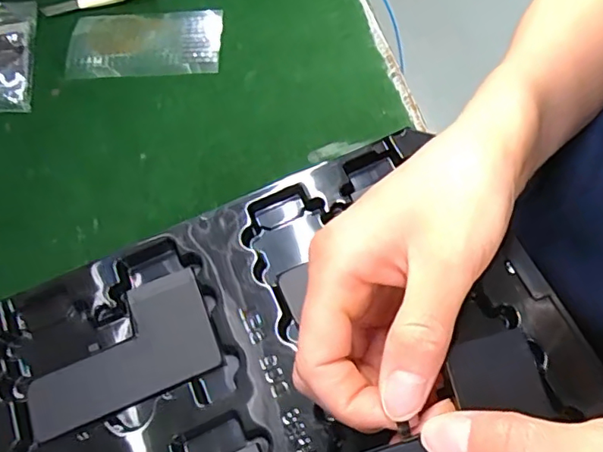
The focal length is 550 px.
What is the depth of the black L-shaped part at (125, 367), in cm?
28.8
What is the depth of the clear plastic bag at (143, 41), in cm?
40.5
